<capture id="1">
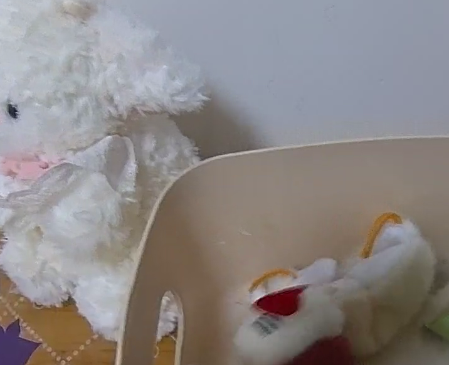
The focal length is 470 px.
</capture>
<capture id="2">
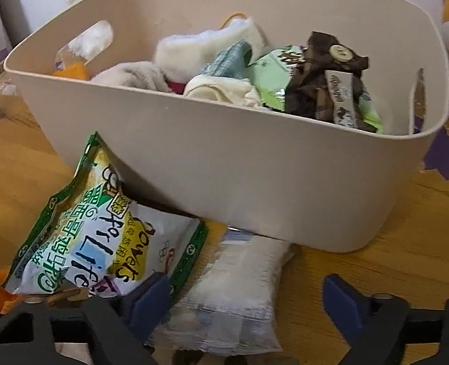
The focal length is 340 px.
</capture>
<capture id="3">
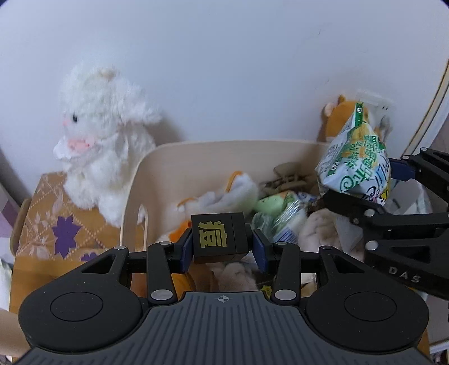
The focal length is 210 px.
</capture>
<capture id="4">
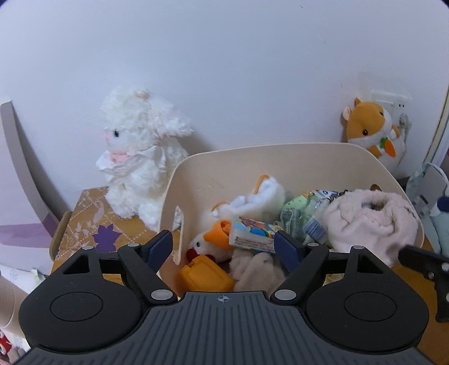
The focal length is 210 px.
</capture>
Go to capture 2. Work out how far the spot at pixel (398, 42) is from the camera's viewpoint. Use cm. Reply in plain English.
Roughly 25 cm.
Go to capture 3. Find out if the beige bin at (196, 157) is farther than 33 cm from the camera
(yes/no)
no
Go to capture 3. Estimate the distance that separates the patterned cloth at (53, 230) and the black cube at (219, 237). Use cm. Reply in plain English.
My estimate is 33 cm.
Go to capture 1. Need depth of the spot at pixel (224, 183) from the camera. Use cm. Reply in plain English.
It's about 27 cm away.
